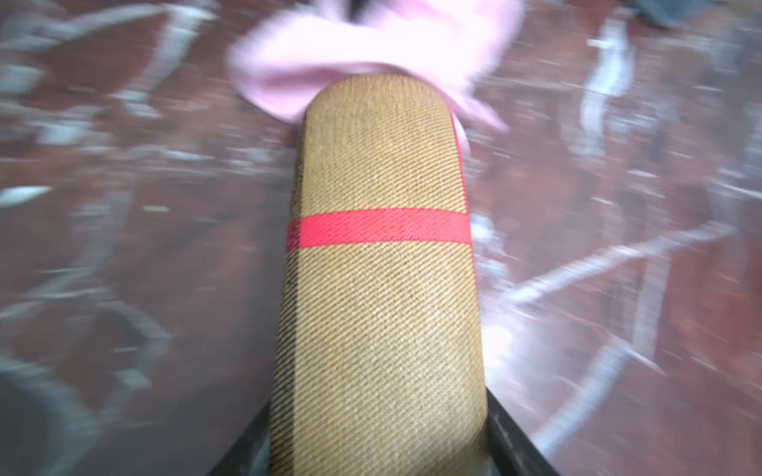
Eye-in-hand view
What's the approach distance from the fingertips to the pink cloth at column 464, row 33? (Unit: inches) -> 4.9 inches
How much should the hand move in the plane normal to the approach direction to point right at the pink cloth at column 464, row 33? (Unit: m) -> right 0.049 meters, up 0.116 meters
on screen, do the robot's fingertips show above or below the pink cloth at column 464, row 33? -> below
